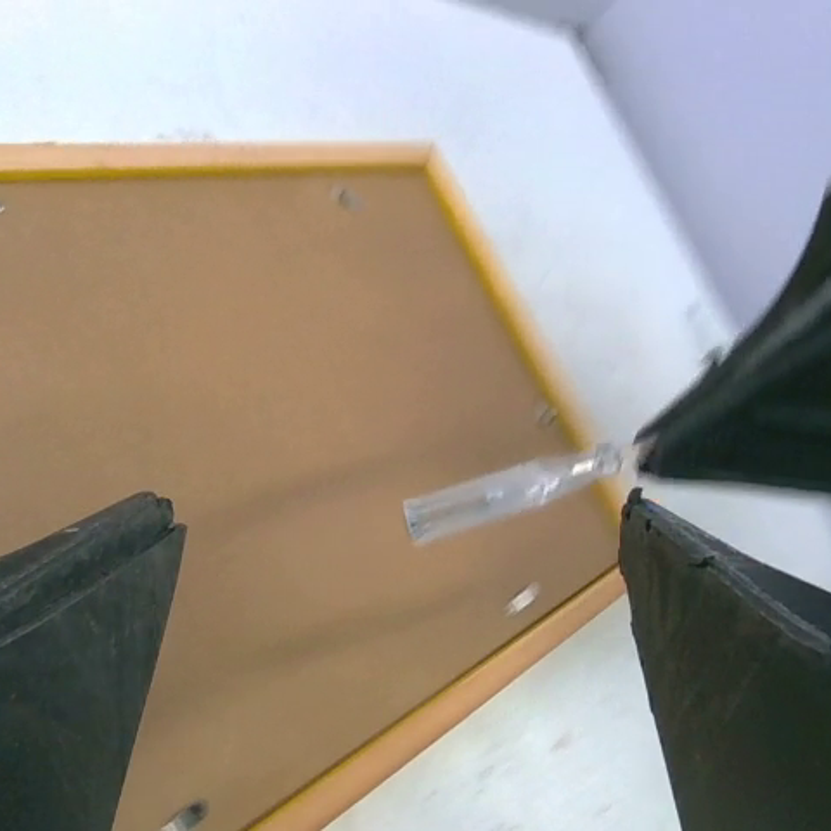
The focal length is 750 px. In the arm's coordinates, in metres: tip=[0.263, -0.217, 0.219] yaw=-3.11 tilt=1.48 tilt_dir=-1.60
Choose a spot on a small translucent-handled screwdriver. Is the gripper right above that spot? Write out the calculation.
Small translucent-handled screwdriver: at (518, 489)
Where the gripper would land: (104, 695)
Offset right in the picture: about 0.070 m
Offset up in the picture: about 0.044 m
Picture right, in the arm's axes = (cos(yaw), sin(yaw)) = (cos(-3.11), sin(-3.11)) = (-1.000, -0.032)
Picture up, in the arm's axes = (-sin(yaw), cos(yaw)) = (0.032, -1.000)
Move = offset right * picture right + offset up * picture up = 0.070 * (-1.000, -0.032) + 0.044 * (0.032, -1.000) = (-0.069, -0.046) m
Goal = tip + move = (0.263, -0.217) + (-0.069, -0.046) = (0.194, -0.263) m
Length of the move = sqrt((-0.069)^2 + (-0.046)^2) = 0.083 m
Lined up (within 0.02 m)? 0.083 >= 0.02, so no
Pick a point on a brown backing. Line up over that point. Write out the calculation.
Brown backing: at (217, 341)
Where the gripper would land: (104, 695)
Offset right in the picture: about 0.015 m
Offset up in the picture: about 0.177 m
Picture right, in the arm's axes = (cos(yaw), sin(yaw)) = (cos(-3.11), sin(-3.11)) = (-1.000, -0.032)
Picture up, in the arm's axes = (-sin(yaw), cos(yaw)) = (0.032, -1.000)
Move = offset right * picture right + offset up * picture up = 0.015 * (-1.000, -0.032) + 0.177 * (0.032, -1.000) = (-0.009, -0.177) m
Goal = tip + move = (0.263, -0.217) + (-0.009, -0.177) = (0.254, -0.394) m
Length of the move = sqrt((-0.009)^2 + (-0.177)^2) = 0.177 m
Lined up before the move (within 0.02 m)? 0.177 >= 0.02, so no
